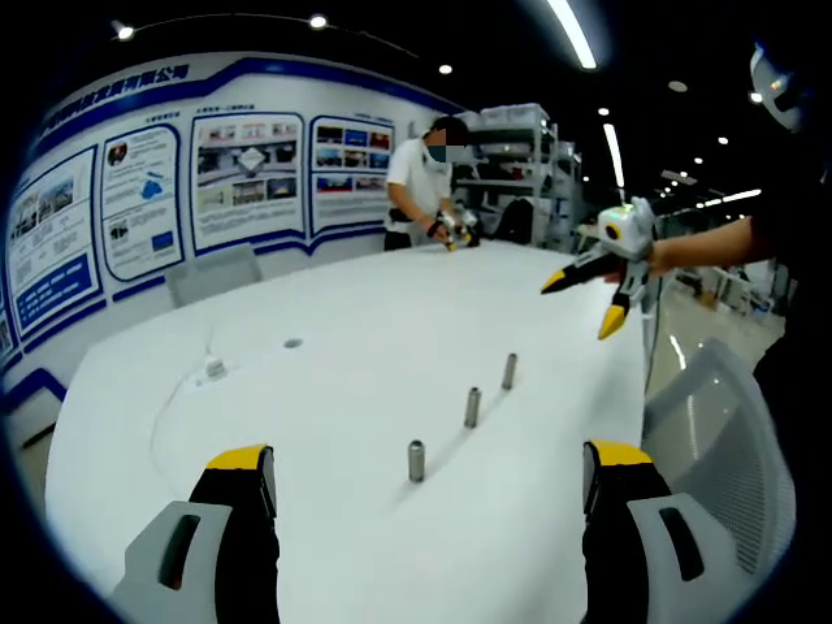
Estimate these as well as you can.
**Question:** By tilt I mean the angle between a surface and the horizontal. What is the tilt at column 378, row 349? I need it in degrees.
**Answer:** 0°

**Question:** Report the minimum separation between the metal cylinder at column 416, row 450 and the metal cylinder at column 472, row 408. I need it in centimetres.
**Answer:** 9.0 cm

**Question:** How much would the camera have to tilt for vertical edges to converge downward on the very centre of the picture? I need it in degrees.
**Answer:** 67°

